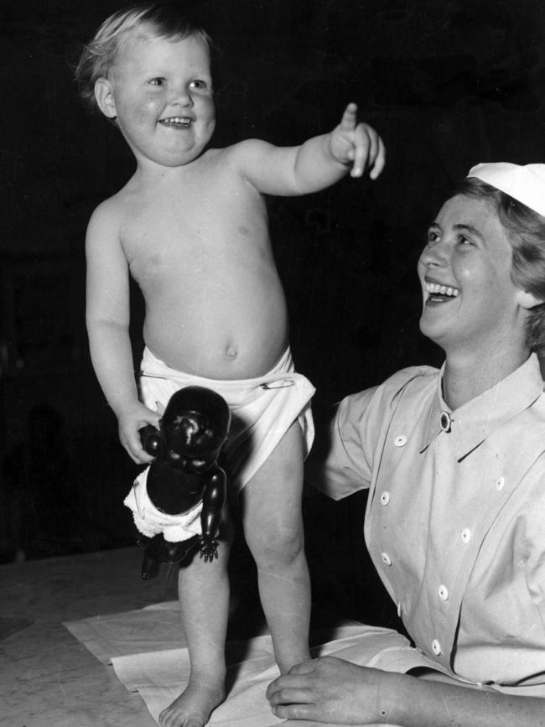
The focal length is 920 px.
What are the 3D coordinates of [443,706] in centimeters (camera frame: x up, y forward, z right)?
(-33, 90, 17)

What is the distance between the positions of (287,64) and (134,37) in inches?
12.1

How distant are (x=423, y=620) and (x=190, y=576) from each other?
0.26 meters

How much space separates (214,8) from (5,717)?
2.76 ft

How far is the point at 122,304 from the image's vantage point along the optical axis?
999 mm

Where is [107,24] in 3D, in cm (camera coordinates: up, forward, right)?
(35, 96, -17)

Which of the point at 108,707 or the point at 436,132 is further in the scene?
the point at 436,132

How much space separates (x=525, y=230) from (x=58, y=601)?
886mm

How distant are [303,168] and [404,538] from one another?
1.42 feet

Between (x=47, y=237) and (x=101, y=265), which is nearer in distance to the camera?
(x=101, y=265)

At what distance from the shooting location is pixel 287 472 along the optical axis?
1.03 meters

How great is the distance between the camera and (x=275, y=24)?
1169 millimetres

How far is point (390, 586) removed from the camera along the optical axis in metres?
1.10

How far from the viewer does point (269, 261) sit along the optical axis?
0.99 m

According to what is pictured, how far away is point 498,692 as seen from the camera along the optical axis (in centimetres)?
91

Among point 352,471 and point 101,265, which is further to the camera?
point 352,471

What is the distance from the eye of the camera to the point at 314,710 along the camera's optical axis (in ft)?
3.15

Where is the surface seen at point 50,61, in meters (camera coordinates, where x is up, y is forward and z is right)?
(0.36, 1.10, -0.26)

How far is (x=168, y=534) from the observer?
2.98ft

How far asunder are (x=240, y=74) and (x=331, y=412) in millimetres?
447

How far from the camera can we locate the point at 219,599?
102cm
